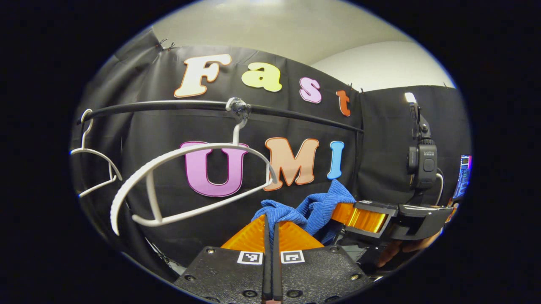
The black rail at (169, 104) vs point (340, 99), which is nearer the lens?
the black rail at (169, 104)

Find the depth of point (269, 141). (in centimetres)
approx. 63.4 cm

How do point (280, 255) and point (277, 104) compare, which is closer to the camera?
point (280, 255)

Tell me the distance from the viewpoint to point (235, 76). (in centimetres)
approx. 55.7 cm

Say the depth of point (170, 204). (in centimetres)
approx. 44.3 cm

